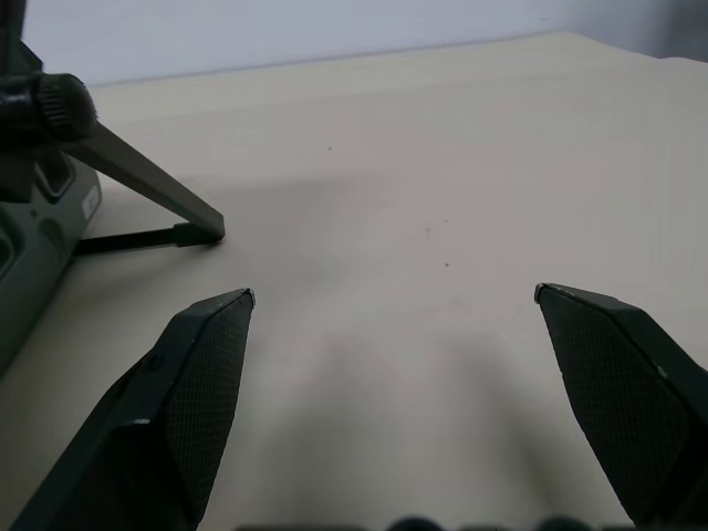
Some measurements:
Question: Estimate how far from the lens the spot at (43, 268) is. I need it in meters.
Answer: 0.170 m.

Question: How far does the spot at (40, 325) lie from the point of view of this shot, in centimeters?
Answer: 17.4 cm.

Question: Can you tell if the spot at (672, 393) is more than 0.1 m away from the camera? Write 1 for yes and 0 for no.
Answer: 0

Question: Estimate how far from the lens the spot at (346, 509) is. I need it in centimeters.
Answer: 10.5 cm.

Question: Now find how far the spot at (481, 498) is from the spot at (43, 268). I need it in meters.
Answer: 0.175 m.

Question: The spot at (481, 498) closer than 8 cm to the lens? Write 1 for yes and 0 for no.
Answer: 0

